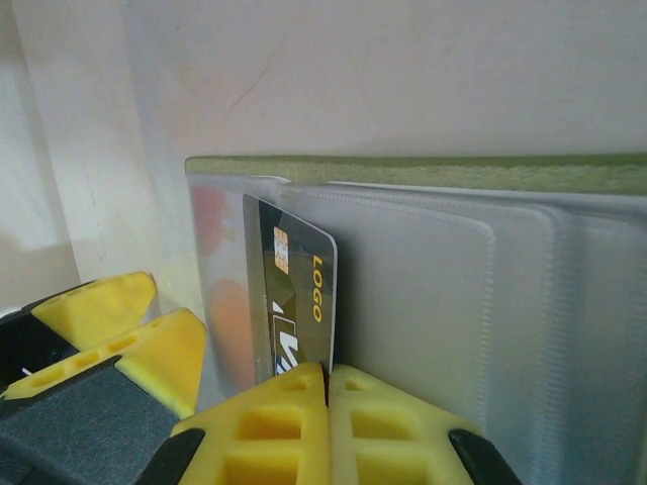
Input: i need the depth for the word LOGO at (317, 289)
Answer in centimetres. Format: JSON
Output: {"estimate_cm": 10}
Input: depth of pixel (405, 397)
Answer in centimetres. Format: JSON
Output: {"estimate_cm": 7}
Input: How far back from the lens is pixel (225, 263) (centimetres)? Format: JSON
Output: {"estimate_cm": 15}
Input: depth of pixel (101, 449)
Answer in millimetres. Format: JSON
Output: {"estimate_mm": 121}
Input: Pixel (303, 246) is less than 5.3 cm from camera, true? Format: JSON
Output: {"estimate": false}
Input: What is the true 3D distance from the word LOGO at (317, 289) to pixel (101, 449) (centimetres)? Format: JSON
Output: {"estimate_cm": 9}
